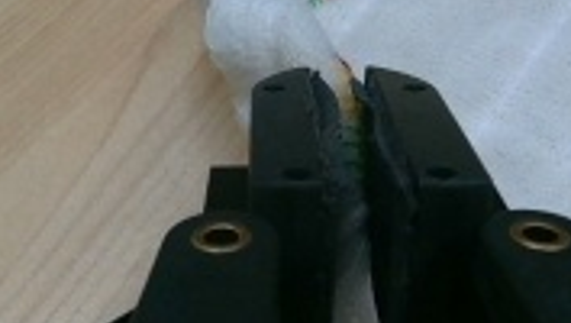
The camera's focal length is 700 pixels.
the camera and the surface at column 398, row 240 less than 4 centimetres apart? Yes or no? no
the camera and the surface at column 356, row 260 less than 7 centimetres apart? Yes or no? no
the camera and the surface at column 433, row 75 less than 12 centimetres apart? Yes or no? no
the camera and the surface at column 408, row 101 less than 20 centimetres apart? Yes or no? yes
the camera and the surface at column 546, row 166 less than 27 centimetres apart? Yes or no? yes
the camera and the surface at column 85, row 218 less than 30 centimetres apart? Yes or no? yes
